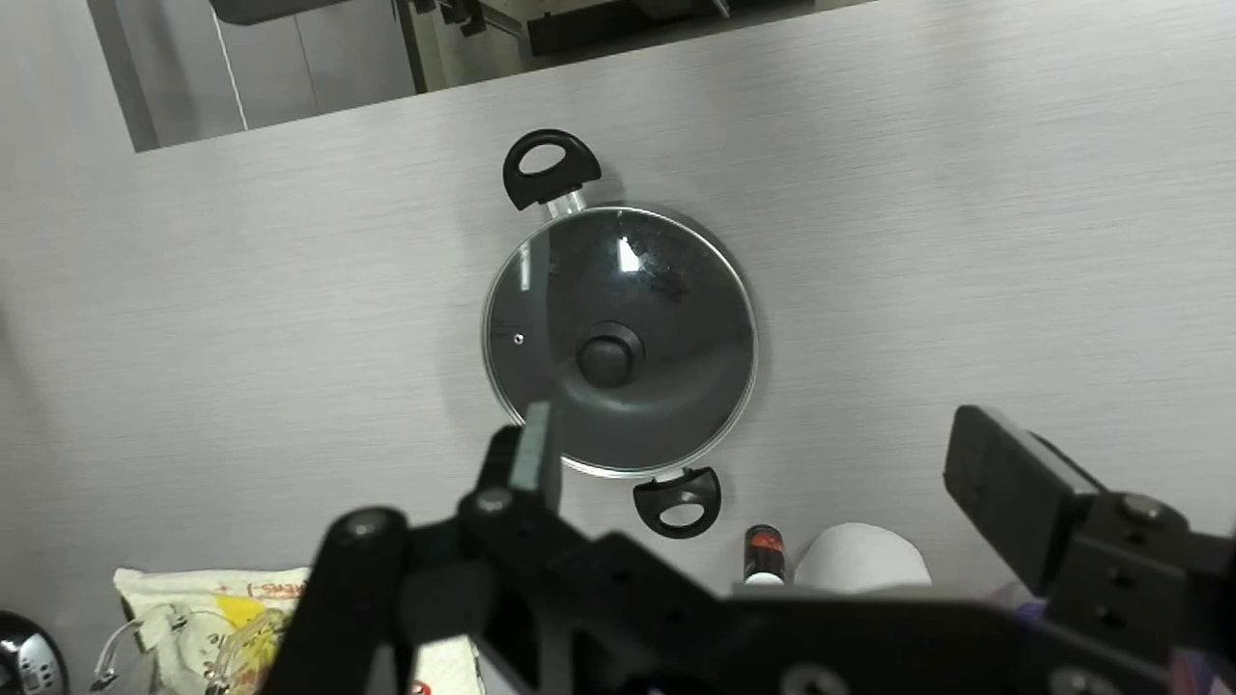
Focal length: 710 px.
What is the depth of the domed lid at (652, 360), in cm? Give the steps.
True size ≈ 24.8 cm
Endpoints: (517, 249), (732, 425)
Apparent size = √((732 - 517)² + (425 - 249)²) = 278 px
Depth = focal length · true size / apparent size = 710 · 24.8 / 278 = 63.3 cm
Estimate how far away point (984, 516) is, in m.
0.148
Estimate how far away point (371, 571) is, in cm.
9.7
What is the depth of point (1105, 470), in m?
0.682
